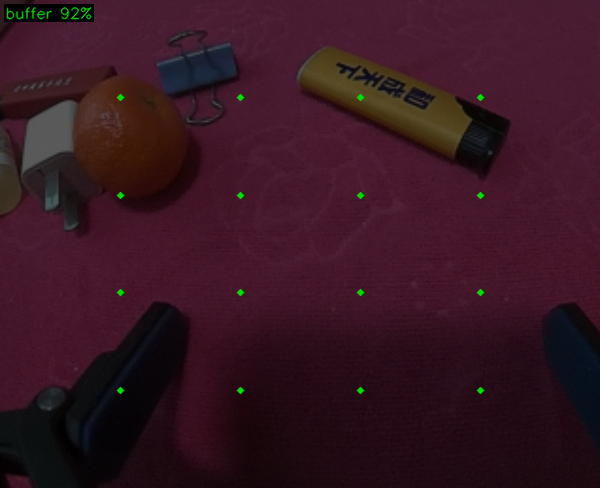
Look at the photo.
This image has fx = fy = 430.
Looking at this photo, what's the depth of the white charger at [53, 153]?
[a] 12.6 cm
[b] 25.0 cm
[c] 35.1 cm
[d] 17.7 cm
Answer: a
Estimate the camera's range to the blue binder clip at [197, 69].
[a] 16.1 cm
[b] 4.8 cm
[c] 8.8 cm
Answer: a
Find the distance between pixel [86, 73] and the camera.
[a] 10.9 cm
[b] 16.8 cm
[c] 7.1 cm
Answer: b
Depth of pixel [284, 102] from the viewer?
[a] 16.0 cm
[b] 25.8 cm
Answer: a
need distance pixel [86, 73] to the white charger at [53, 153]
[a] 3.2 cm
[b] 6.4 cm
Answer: b
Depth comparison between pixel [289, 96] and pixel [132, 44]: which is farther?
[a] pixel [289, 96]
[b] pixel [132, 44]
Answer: b
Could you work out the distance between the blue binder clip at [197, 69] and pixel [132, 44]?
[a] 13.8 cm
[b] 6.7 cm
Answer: b
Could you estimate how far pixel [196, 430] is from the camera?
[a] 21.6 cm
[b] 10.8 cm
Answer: b
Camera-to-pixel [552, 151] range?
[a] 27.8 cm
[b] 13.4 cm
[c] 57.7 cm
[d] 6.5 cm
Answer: b
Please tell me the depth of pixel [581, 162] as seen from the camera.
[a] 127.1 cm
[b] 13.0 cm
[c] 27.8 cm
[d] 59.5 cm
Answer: b
